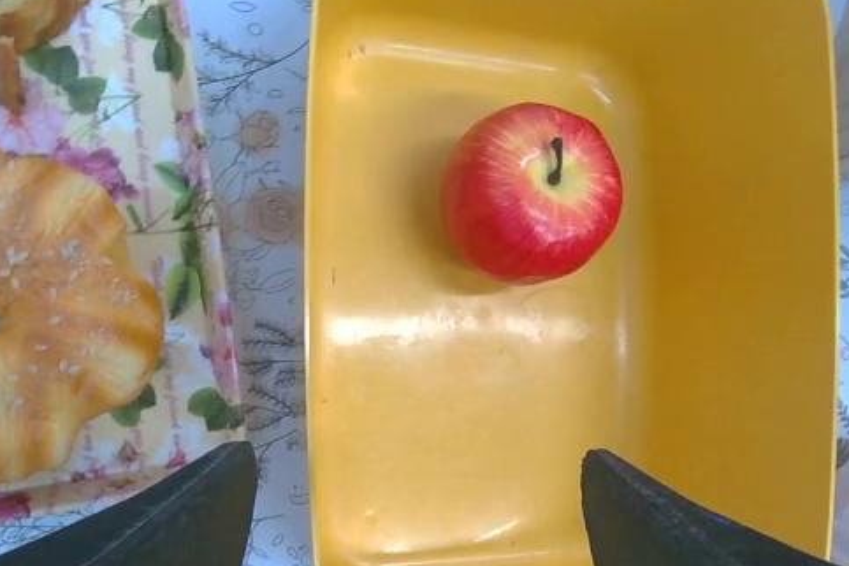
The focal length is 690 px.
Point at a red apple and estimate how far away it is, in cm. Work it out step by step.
Pixel: (531, 197)
Edges: (531, 102), (531, 282)
Size in pixels = 282 - 102 = 180 px
Physical size ≈ 7.5 cm
Distance = focal length * physical size / size in pixels = 690 * 7.5 / 180 = 28.8 cm
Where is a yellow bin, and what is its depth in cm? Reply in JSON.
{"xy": [684, 354], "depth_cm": 34.5}
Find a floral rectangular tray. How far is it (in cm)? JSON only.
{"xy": [109, 87], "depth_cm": 29.7}
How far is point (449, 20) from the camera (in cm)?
32.5
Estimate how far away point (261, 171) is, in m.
0.321
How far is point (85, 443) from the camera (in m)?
0.296
